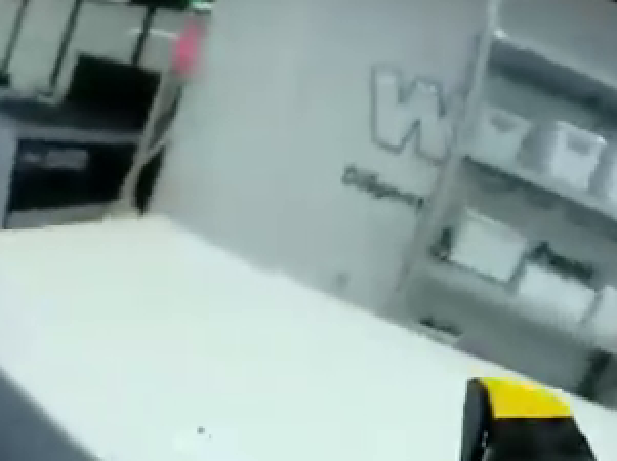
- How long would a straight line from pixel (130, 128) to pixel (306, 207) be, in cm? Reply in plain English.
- The 3D distance between pixel (130, 128) and pixel (306, 207) comes to 122.6 centimetres.
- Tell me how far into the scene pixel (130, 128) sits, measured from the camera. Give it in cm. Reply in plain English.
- Pixel (130, 128) appears at a camera distance of 254.4 centimetres.
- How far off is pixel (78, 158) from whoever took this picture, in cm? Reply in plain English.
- In this image, the depth of pixel (78, 158) is roughly 213.6 centimetres.
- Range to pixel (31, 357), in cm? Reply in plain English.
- Pixel (31, 357) appears at a camera distance of 38.1 centimetres.
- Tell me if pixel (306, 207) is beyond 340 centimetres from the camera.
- no
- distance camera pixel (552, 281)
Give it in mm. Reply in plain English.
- In this image, the depth of pixel (552, 281) is roughly 2011 millimetres.
